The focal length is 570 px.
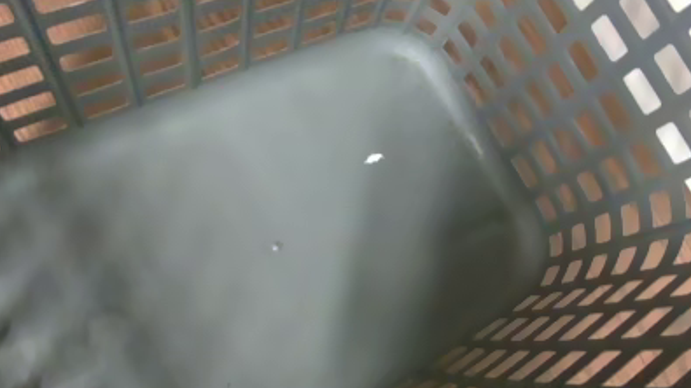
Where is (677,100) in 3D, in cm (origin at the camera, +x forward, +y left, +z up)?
(28.9, -17.6, 5.0)

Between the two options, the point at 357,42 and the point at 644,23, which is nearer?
the point at 644,23

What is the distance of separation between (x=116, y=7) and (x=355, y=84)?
0.176 m

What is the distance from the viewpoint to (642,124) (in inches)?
12.24

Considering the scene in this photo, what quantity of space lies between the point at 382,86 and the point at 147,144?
16.6 centimetres

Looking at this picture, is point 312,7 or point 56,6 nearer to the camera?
point 56,6

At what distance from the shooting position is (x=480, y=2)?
1.227 feet

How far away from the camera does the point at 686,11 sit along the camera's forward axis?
0.270 m

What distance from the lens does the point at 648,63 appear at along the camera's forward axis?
0.295m

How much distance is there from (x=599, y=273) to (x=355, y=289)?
15.5 cm

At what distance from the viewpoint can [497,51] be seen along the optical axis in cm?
38.1

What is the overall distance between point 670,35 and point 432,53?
18.0 centimetres

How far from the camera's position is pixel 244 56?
0.376 meters

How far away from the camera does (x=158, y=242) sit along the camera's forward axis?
0.353m

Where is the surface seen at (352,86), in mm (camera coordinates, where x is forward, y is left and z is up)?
(416, -6, 76)

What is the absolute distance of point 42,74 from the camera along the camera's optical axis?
0.977 feet

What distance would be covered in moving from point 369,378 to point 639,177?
8.09 inches

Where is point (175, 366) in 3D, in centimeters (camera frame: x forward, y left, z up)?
(33.4, 9.8, -10.1)

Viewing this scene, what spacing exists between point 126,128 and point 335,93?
13.8cm

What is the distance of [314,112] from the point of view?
40.3 centimetres
